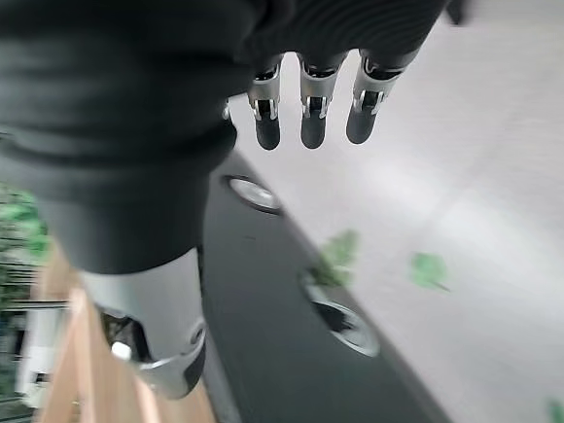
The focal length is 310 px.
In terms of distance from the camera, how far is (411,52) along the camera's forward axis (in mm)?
104

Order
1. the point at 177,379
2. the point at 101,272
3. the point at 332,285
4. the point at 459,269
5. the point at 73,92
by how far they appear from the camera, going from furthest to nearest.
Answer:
the point at 332,285 → the point at 459,269 → the point at 177,379 → the point at 101,272 → the point at 73,92

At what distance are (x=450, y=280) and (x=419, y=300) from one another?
0.256 feet

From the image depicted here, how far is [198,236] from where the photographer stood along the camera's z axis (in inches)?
2.95

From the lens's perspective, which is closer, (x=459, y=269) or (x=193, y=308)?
(x=193, y=308)

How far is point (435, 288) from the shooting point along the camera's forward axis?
64.0 centimetres

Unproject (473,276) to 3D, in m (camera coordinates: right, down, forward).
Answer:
(0.362, 0.124, 0.593)

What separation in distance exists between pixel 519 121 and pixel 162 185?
0.718 metres

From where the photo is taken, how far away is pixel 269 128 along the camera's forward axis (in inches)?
7.50

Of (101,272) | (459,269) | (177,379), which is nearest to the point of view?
(101,272)

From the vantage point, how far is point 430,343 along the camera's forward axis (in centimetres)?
62.7

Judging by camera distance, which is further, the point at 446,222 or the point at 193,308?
the point at 446,222

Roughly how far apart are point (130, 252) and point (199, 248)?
0.81 inches

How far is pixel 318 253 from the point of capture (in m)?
0.863

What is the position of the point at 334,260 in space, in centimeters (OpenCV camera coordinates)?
(14.4, 13.6, 85.3)

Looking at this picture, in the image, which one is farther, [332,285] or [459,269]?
[332,285]

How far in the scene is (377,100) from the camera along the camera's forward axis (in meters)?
0.156

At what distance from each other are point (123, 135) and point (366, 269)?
772mm

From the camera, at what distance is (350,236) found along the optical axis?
0.825 m

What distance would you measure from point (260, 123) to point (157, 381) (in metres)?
0.144

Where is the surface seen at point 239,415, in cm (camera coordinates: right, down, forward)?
(-5.3, 25.6, 37.7)

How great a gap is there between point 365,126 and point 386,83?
0.119ft

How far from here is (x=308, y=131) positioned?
0.195m
